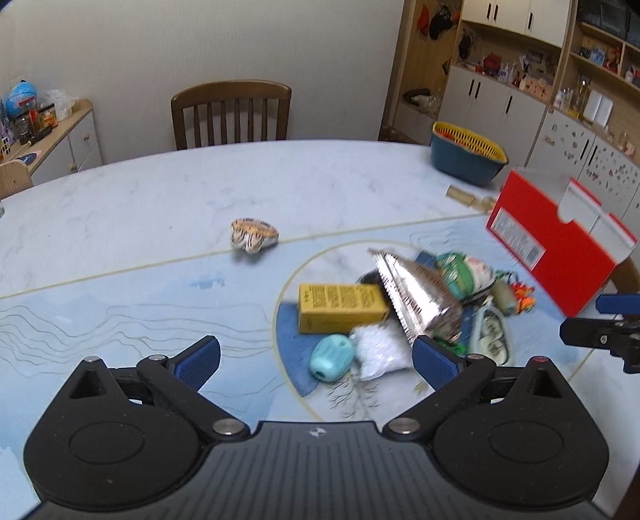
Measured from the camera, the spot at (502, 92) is 163 centimetres away.
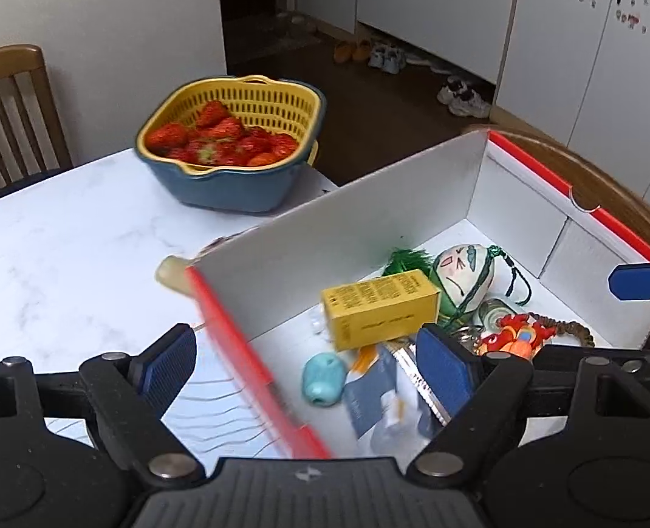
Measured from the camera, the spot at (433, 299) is 29 centimetres away.
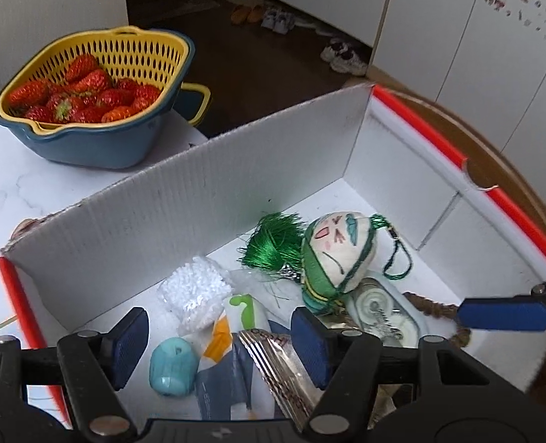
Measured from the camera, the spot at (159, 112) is 27 centimetres away.
